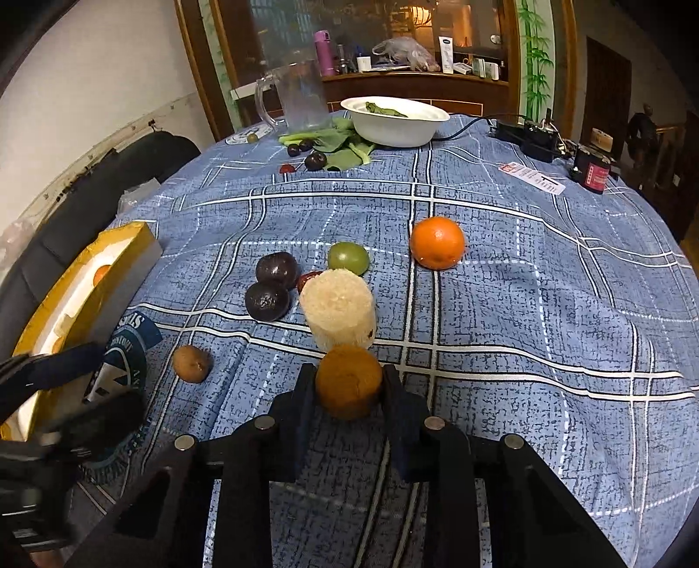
**Question:** Along the viewing direction, how far away is the point at x=178, y=114 (inches)? A rough figure will do. Just the number.
**Answer:** 42

**Question:** Depth-wise, how much farther is the point at x=327, y=231 than the point at x=291, y=327 (inches)? A rough figure will do. Just the number.
**Answer:** 2

**Question:** At what distance from the camera does the point at x=438, y=269 appear (inches)? A rough figure will do. Just the number.
**Answer:** 7

**Question:** Is the point at x=402, y=308 at less than 10 inches from the camera? Reply YES or NO.
**Answer:** YES

**Question:** Checking: how far is the point at x=490, y=155 from my camera right now (inches)? A rough figure will do. Just the number.
**Answer:** 11

**Question:** Estimate how far from the lens the point at x=202, y=287 is. Report lengths in inches. A rough figure will do. Just the number.
**Answer:** 8

**Question:** Straight-line distance, the point at x=438, y=269 to the point at x=291, y=327 (inches)? A rough figure will do. Just the number.
**Answer:** 4

**Question:** Can you measure the point at x=202, y=287 to the point at x=490, y=155 (inches)? A rough figure will do. Just the number.
**Answer:** 15

